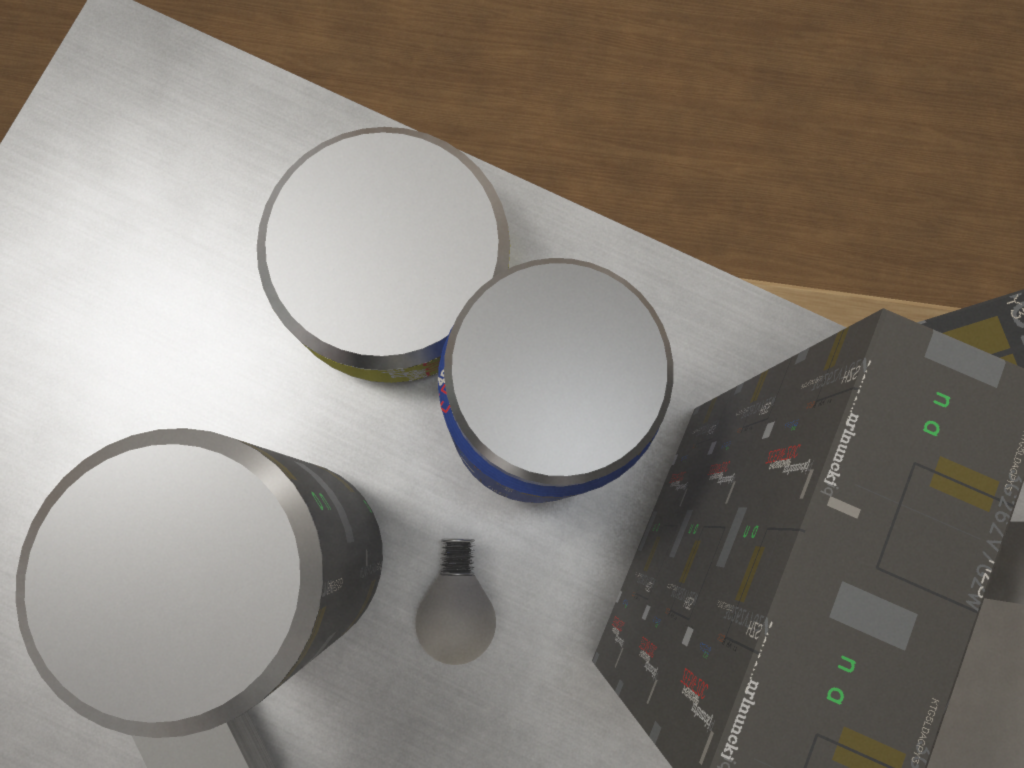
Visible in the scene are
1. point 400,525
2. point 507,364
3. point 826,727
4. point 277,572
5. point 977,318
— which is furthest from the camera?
point 400,525

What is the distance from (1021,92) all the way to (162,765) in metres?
1.27

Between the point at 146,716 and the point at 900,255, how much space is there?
3.624 feet

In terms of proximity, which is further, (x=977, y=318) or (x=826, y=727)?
(x=977, y=318)

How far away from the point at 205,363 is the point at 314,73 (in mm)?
899

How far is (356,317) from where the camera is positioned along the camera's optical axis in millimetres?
284

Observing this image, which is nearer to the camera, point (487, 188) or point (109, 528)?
point (109, 528)

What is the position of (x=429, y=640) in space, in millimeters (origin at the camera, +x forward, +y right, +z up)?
(280, -27, -83)

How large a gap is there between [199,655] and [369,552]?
0.09m

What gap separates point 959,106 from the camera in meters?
1.13

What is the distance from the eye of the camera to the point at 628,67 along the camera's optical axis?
1127 mm

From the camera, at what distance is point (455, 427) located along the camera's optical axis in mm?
224

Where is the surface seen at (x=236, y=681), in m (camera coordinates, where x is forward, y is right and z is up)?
(0.182, -0.058, -0.062)

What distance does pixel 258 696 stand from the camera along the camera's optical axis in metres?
0.18

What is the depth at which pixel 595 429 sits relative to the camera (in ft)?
0.68

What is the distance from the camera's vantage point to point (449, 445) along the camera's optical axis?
31.3cm

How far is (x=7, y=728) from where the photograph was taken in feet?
0.96
